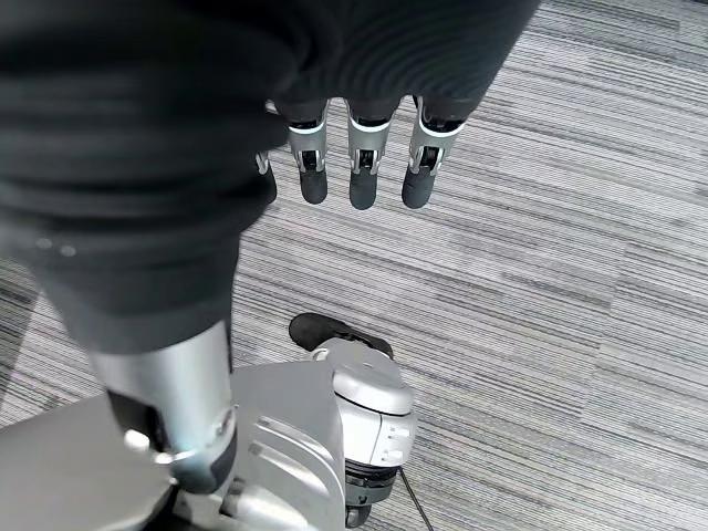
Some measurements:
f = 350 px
How much distance separates the camera from pixel x=80, y=488? Measure in centimeters.
Answer: 9.1
How far is pixel x=670, y=379 from pixel x=332, y=197? Measure in centimeters.
Answer: 61.2
Depth reading at pixel x=82, y=333? Measure in centimeters.
Answer: 6.2
From the camera, how far is pixel x=566, y=62? Measure in centimeters.
Answer: 58.9
Now find how far pixel x=82, y=333 is from pixel x=80, y=488. Measure in centimeters.
Answer: 5.8
If I'm looking through this camera, how far away is pixel x=670, y=379? Measure in centimeters.
Answer: 53.6
